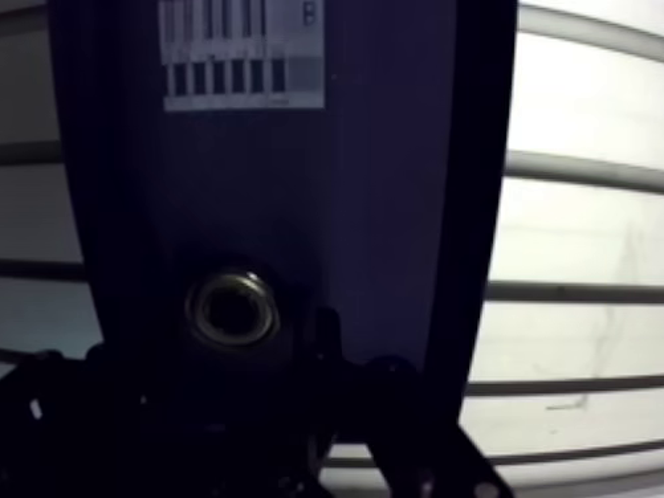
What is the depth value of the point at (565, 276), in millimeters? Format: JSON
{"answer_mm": 183}
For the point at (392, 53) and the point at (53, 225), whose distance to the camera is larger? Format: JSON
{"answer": "point at (53, 225)"}
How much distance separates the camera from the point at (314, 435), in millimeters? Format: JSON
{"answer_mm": 108}
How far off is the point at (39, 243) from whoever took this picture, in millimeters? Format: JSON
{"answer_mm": 179}
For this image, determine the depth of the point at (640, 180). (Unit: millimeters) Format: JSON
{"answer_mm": 169}
